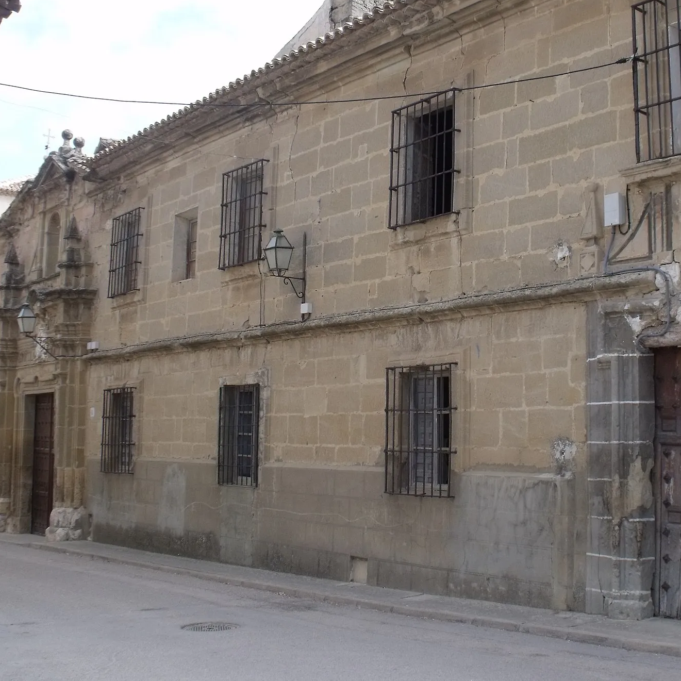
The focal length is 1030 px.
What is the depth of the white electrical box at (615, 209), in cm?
855.5
